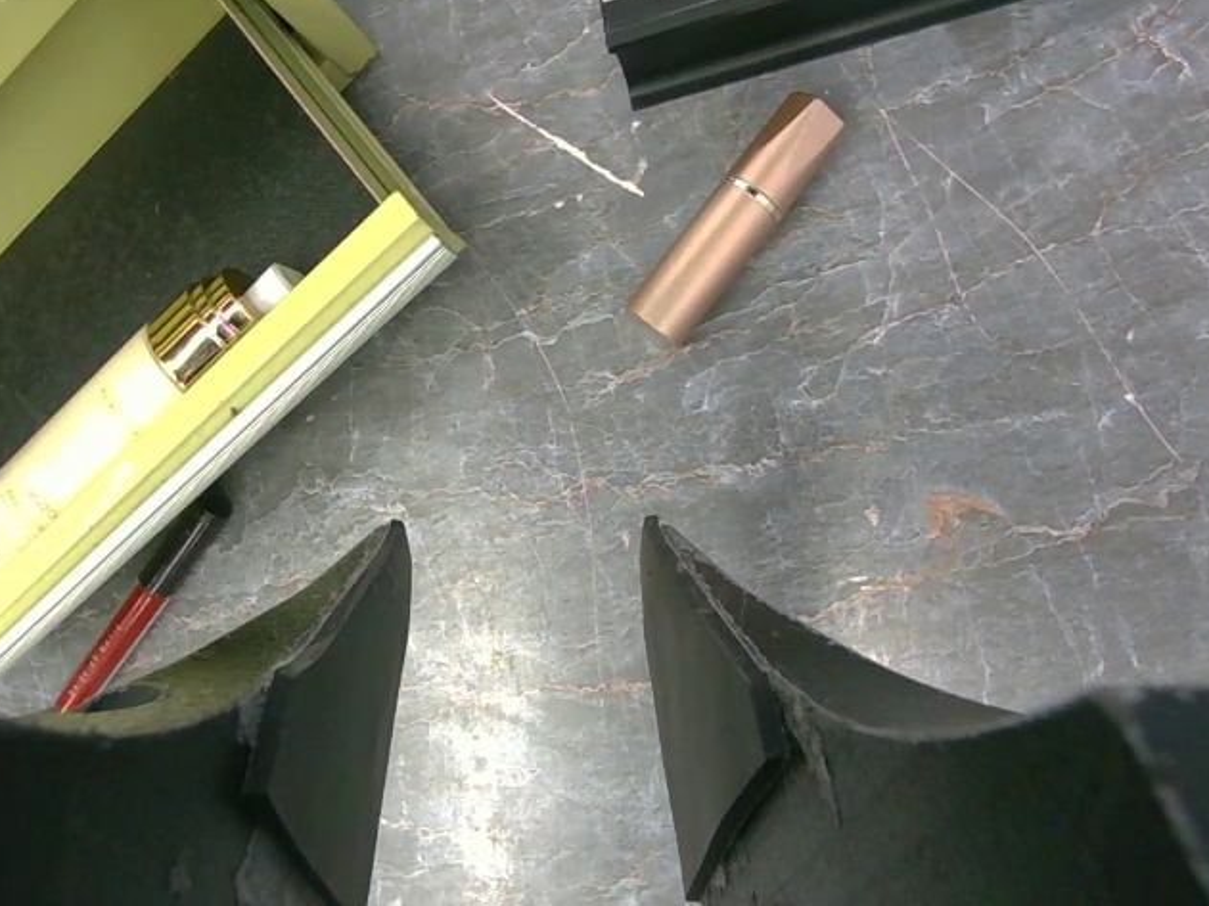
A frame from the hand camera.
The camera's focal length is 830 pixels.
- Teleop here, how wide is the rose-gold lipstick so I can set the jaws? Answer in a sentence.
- The physical width of the rose-gold lipstick comes out to 20 millimeters.
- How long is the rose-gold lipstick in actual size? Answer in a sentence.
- The real-world length of the rose-gold lipstick comes to approximately 78 millimeters.
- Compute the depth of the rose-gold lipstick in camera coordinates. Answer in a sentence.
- The depth at the rose-gold lipstick is 235 millimeters.
